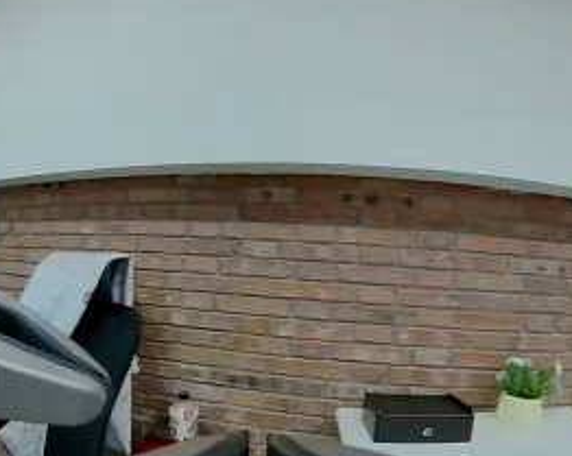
need distance the box located at column 420, row 417 to point column 225, row 372
A rough figure will do. Write numbers in words.
Sixty centimetres
What distance separates the box located at column 420, row 417 from the camera? A rough figure will do. Write numbers in words.
Sixty-six centimetres
Estimate the camera's range to point column 173, row 367. A rough figure will do. Write numbers in words.
Ninety-nine centimetres
